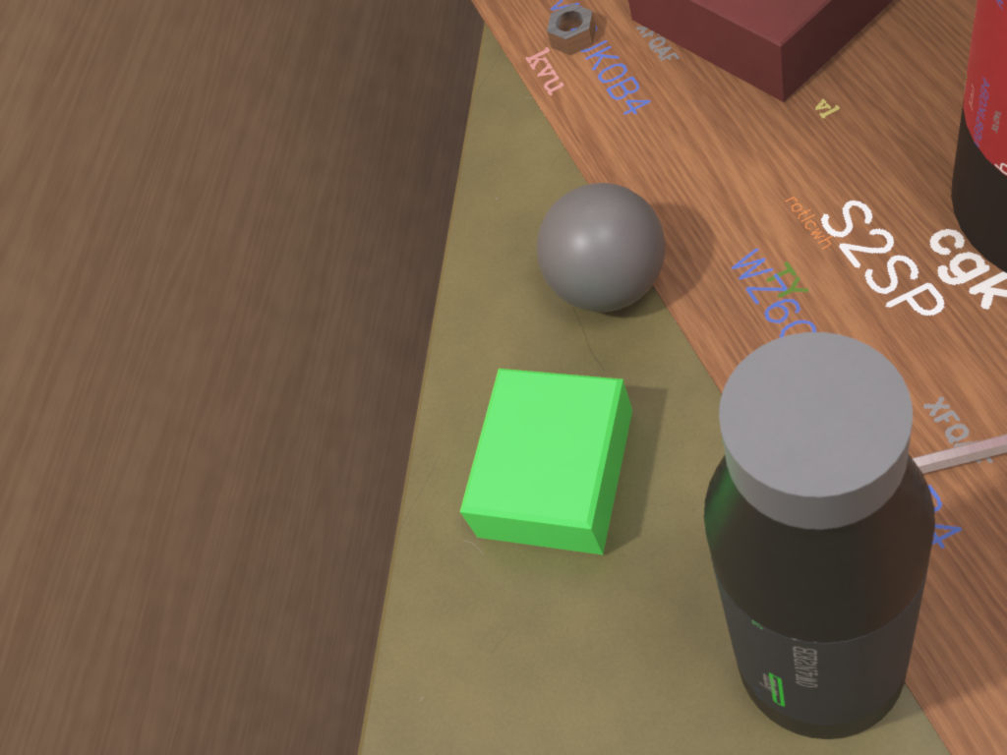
<question>is the camera less than 10 centimeters away from the bottle near <819, 532></question>
<answer>no</answer>
<question>camera to the nut near <569, 22> distance pls
No need to be exact.</question>
<answer>approx. 43 centimeters</answer>
<question>I need to know which of the ball near <601, 247> and the surface at <117, 438> is farther from the camera.</question>
<answer>the surface at <117, 438></answer>
<question>depth from camera for the block near <549, 460>
No need to be exact.</question>
<answer>approx. 32 centimeters</answer>
<question>Does the surface at <192, 459> or the surface at <713, 314> sit farther from the camera?</question>
<answer>the surface at <192, 459></answer>
<question>For the log: distance between the surface at <489, 485> and the nut near <569, 22>? No need to be exact.</question>
<answer>approx. 20 centimeters</answer>
<question>How much further from the lens than the surface at <726, 525> is the surface at <489, 485>? No need to be exact.</question>
<answer>approx. 11 centimeters</answer>
<question>Which object has the greater depth, the surface at <556, 338> or the surface at <76, 533>?</question>
<answer>the surface at <76, 533></answer>
